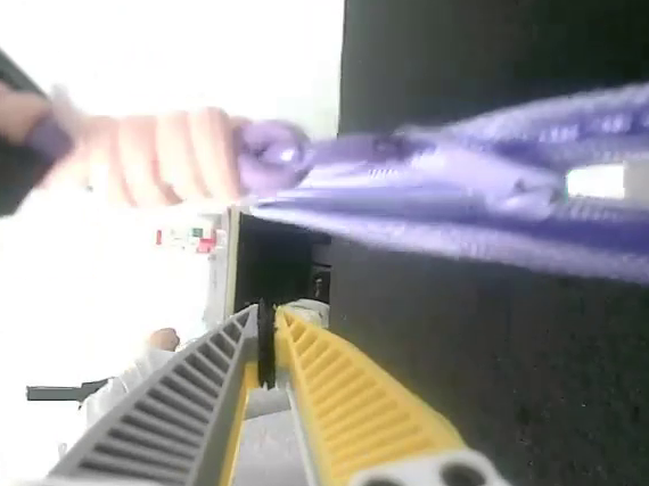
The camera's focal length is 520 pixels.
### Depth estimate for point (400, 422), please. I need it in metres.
0.089

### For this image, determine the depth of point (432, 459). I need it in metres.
0.075

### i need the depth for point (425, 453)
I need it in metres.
0.081

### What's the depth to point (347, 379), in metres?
0.103

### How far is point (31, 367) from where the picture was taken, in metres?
1.666

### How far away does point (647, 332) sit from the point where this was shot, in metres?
0.202

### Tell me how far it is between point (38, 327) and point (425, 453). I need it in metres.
1.863

